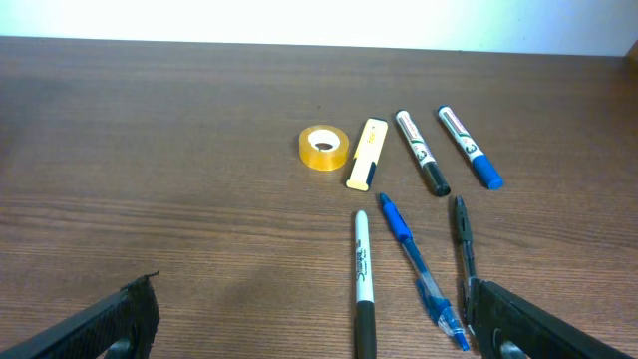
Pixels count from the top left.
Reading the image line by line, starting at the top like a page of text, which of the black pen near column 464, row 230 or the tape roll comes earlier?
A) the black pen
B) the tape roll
B
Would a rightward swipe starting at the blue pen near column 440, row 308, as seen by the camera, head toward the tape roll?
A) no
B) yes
A
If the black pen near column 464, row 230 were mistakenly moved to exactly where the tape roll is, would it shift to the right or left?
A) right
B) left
B
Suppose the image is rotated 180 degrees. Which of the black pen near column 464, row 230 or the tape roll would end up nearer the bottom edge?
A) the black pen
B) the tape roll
B
